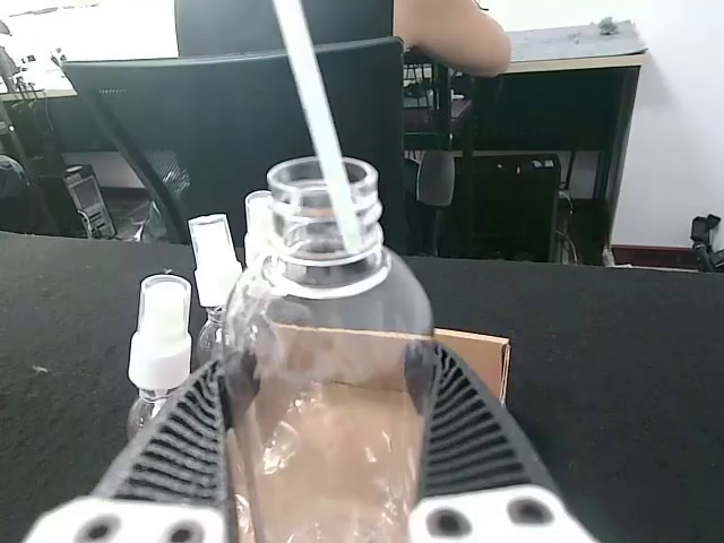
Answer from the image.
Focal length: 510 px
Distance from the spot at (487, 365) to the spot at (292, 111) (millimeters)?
528mm
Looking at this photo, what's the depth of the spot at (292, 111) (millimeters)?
725mm
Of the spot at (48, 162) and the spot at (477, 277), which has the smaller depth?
The spot at (477, 277)
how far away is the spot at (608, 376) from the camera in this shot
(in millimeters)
338mm
